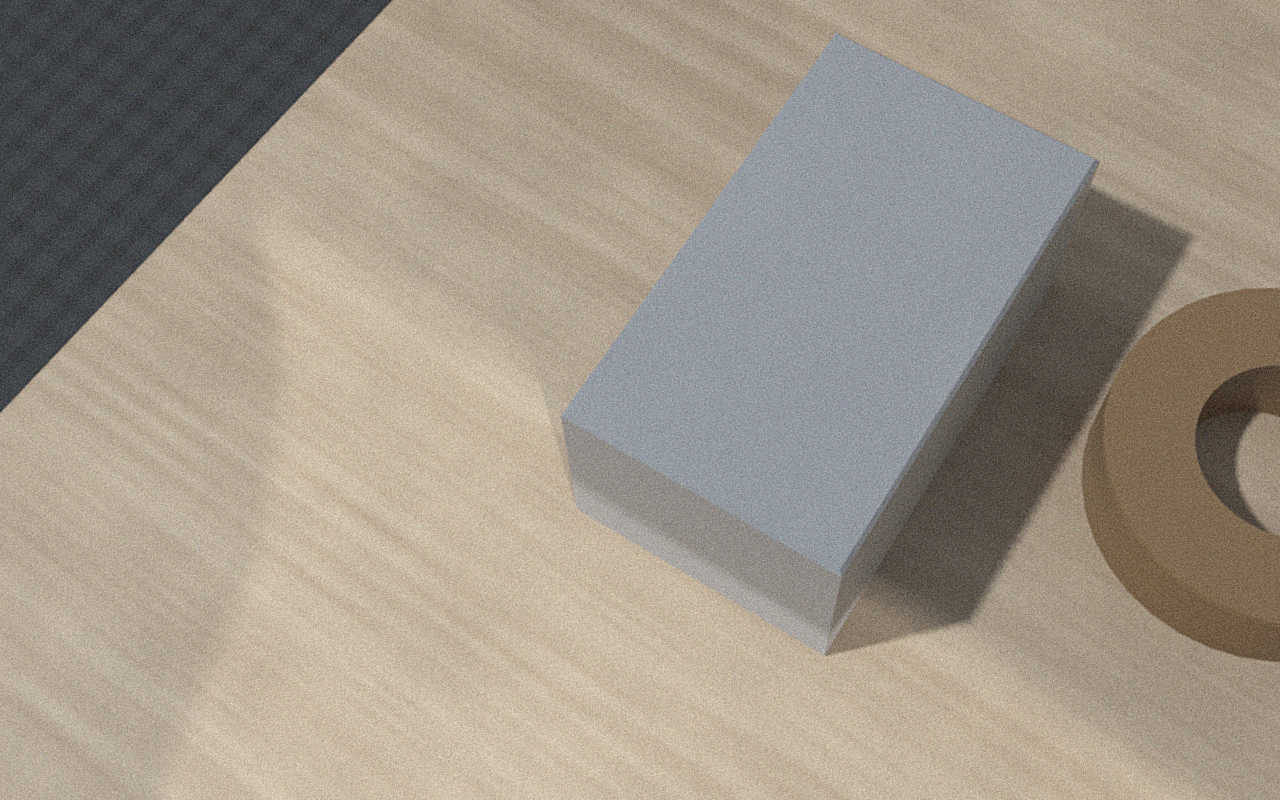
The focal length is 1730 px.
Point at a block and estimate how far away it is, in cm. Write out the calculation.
Location: (824, 338)
Opposite edges: (674, 565), (962, 94)
Size in the image = √((962 - 674)² + (565 - 94)²) = 552 px
True size ≈ 9.5 cm
Depth = focal length × true size / size in the image = 1730 × 9.5 / 552 = 29.8 cm
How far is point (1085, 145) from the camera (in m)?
0.341
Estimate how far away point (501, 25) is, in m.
0.358
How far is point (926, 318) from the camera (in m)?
0.279
